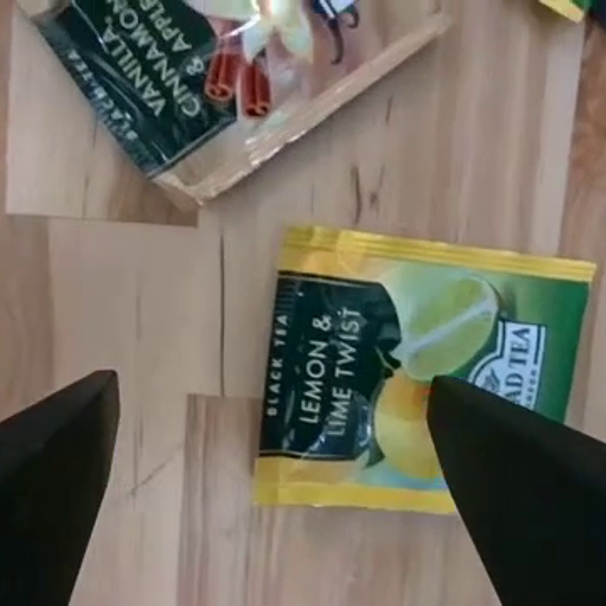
(1) Compute the distance along the gripper's forward axis from the finger tips to the lemon tea sachet @ [403, 312]. [cm]
Solution: 2.5
(2) Which one, up or down in the camera frame, makes the tool point straight at the lemon tea sachet @ [403, 312]?
Solution: up
(3) Lateral offset direction of the lemon tea sachet @ [403, 312] relative to the TCP: left or right?
Solution: right
